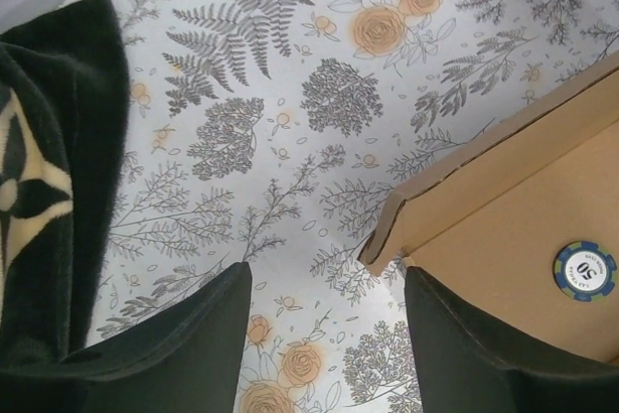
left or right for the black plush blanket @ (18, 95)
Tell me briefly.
It's left for the black plush blanket.
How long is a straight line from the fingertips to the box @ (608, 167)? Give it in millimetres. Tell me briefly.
Roughly 244 millimeters.
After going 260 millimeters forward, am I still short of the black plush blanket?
no
